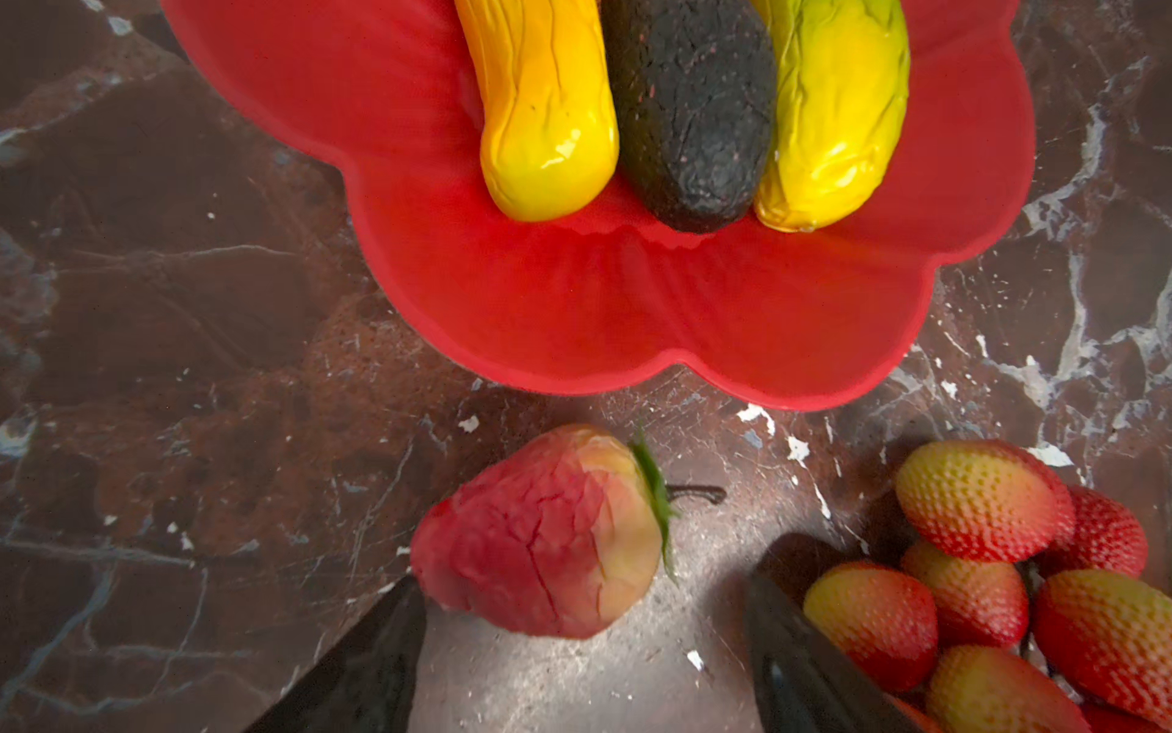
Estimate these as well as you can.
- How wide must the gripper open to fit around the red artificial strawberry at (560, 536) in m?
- roughly 0.06 meters
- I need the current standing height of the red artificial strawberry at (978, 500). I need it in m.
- I'd say 0.05 meters.
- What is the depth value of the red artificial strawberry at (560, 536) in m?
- Looks like 0.10 meters.
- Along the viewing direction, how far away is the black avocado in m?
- The black avocado sits about 0.11 meters away.
